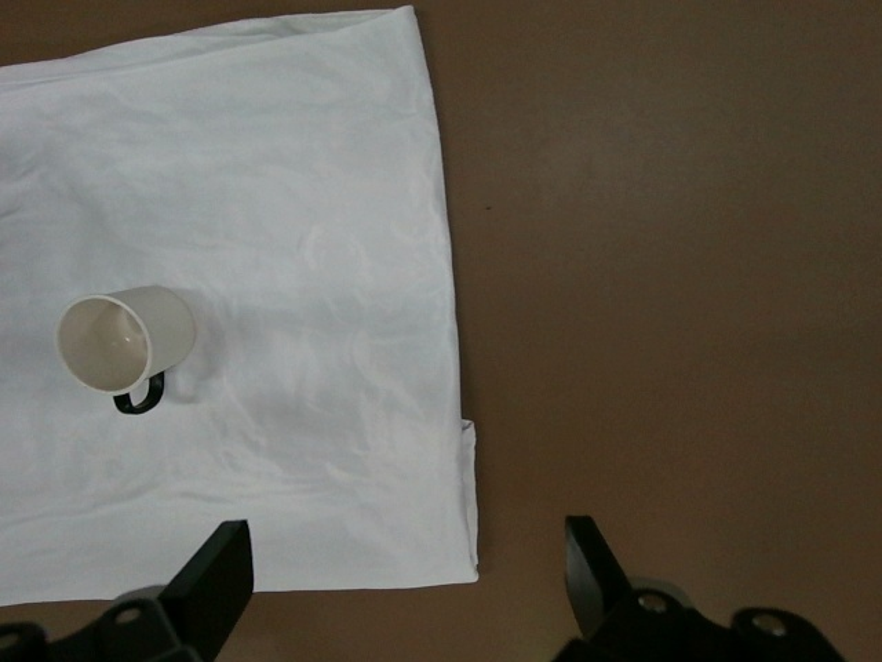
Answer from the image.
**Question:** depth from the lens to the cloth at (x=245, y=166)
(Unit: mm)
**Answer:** 538 mm

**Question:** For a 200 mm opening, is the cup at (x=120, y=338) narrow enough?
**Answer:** yes

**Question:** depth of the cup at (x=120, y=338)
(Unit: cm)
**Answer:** 54.7 cm

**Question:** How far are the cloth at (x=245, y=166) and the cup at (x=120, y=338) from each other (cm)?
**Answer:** 22.0 cm

